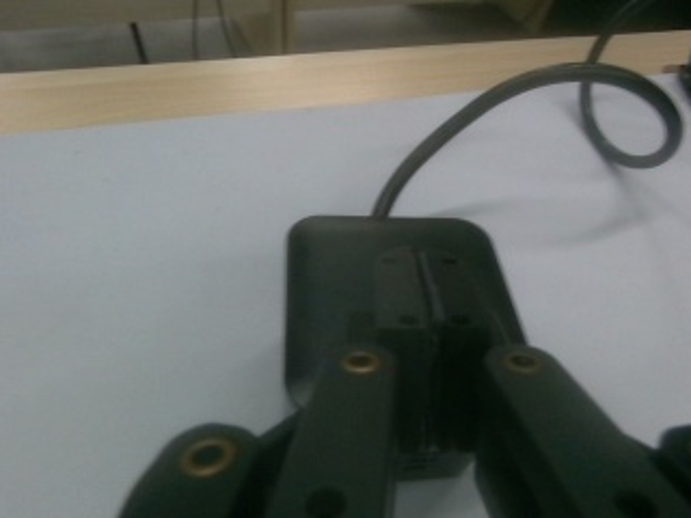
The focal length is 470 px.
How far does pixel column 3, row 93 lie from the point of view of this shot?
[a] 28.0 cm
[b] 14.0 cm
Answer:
[a] 28.0 cm
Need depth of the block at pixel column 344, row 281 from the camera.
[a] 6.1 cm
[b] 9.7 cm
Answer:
[b] 9.7 cm
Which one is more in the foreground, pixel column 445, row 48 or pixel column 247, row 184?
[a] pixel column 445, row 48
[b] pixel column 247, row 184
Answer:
[b] pixel column 247, row 184
